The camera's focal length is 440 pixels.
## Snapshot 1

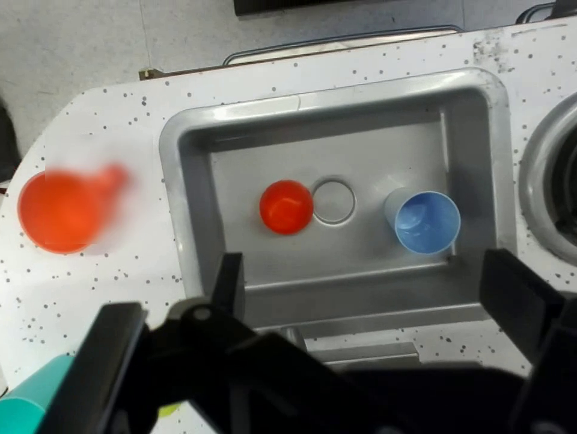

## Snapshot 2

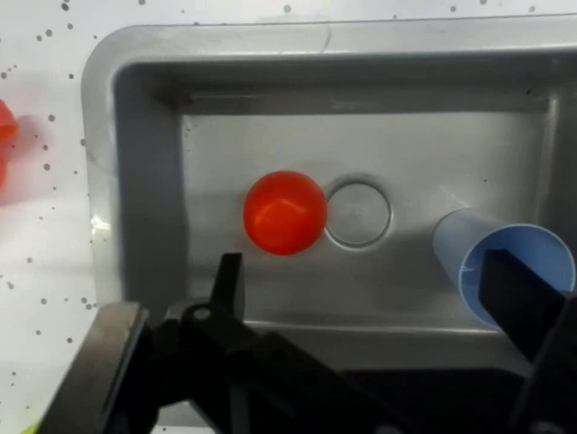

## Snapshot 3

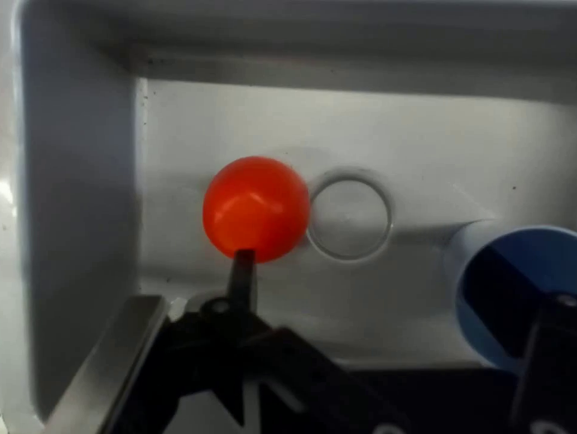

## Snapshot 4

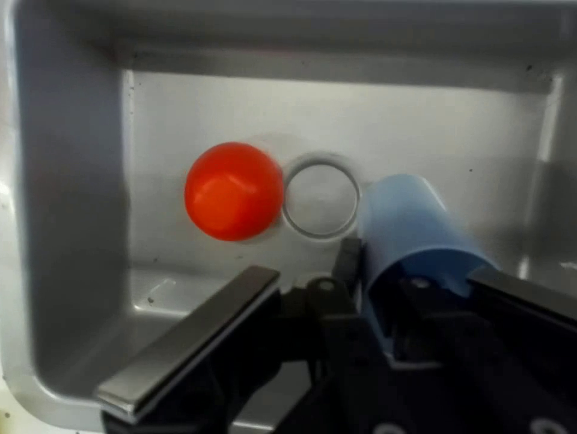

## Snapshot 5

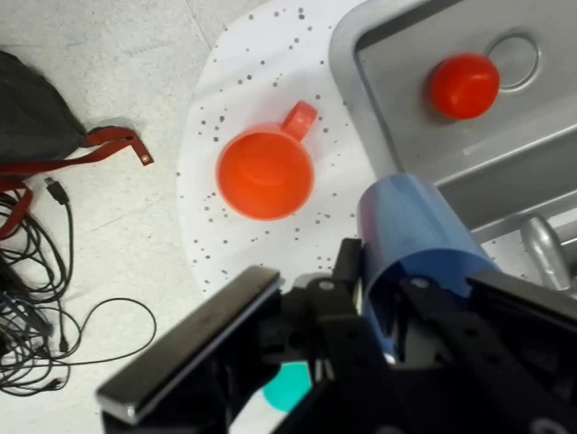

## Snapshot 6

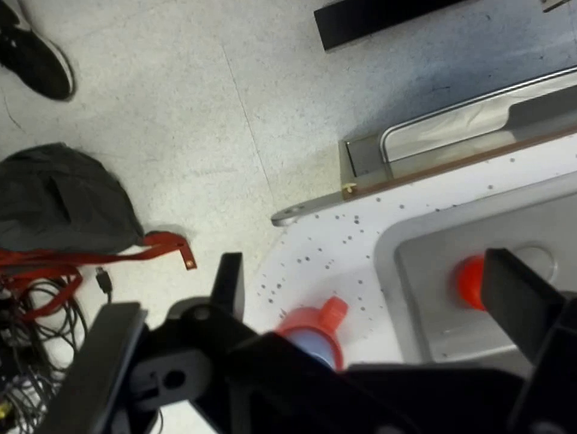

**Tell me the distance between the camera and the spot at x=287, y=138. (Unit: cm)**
85.0cm

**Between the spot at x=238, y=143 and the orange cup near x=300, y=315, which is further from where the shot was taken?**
the spot at x=238, y=143

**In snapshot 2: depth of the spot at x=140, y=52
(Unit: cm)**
18.6cm

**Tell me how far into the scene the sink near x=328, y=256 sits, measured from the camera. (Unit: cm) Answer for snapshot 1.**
38.8cm

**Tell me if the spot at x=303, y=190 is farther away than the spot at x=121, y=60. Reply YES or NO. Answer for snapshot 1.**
NO

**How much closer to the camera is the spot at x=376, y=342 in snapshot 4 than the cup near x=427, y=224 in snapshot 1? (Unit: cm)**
22.4cm

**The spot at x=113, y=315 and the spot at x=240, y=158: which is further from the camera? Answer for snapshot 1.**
the spot at x=240, y=158

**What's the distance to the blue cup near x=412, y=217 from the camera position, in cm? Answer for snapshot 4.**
15.5cm

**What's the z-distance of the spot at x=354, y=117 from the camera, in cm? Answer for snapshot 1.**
35.8cm

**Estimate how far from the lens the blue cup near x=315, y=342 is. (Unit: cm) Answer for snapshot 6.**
29.6cm

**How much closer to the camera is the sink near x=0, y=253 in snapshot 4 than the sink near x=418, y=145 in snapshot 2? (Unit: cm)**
6.4cm

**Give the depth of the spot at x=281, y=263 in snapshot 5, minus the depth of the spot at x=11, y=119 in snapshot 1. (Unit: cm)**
-54.0cm

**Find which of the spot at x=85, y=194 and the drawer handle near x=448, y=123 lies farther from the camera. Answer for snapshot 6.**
the spot at x=85, y=194

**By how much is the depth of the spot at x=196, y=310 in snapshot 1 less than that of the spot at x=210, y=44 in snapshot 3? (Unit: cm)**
7.3cm

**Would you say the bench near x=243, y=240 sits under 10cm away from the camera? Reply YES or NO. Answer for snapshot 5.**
NO

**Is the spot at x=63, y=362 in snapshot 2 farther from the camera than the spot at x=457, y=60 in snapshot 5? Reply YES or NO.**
NO

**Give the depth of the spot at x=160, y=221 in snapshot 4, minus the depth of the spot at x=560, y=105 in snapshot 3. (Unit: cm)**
5.5cm

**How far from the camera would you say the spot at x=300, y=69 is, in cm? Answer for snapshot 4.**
20.3cm

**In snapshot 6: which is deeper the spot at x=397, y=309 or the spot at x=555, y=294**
the spot at x=397, y=309

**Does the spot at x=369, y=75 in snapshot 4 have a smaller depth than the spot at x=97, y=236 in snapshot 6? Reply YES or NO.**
YES

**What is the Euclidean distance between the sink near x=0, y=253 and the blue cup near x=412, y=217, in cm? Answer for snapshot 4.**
15.8cm

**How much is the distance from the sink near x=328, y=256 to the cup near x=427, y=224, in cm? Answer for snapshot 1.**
10.0cm

